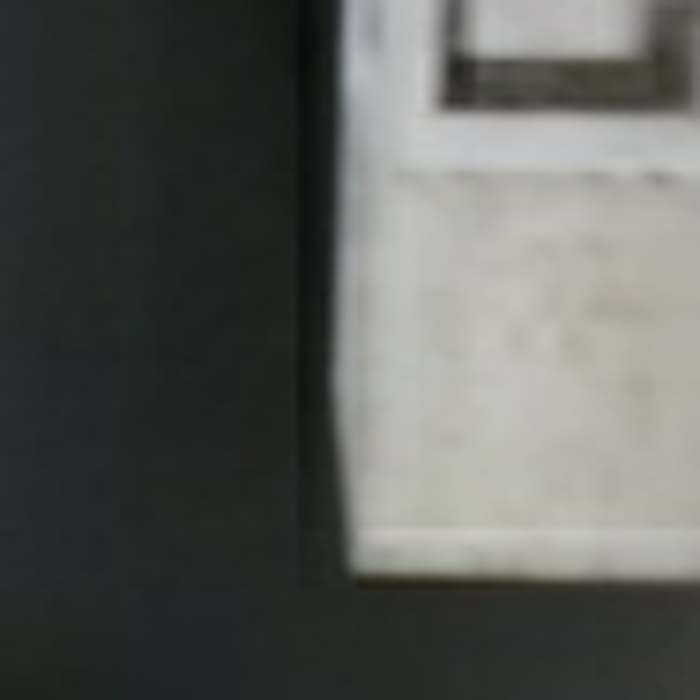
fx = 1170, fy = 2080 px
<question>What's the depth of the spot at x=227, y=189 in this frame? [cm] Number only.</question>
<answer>11.8</answer>
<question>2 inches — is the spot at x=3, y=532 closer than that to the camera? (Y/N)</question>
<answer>N</answer>
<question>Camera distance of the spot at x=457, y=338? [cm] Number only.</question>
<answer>9.2</answer>
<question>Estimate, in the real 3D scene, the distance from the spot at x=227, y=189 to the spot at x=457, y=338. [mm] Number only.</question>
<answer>34</answer>
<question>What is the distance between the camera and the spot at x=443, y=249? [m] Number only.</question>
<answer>0.091</answer>
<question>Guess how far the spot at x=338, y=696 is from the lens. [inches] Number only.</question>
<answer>5.0</answer>
